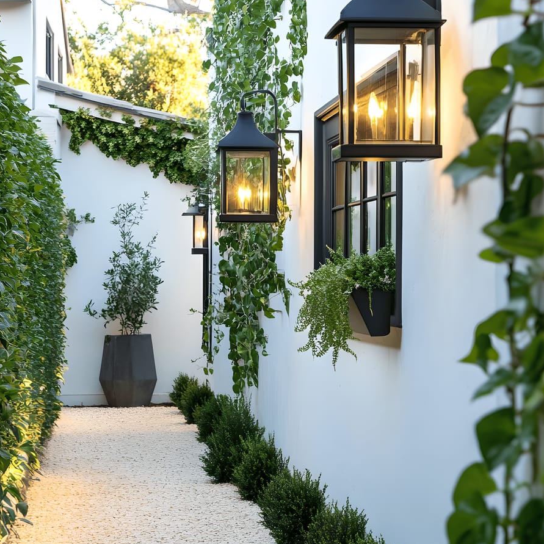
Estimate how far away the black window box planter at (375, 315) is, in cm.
327.5
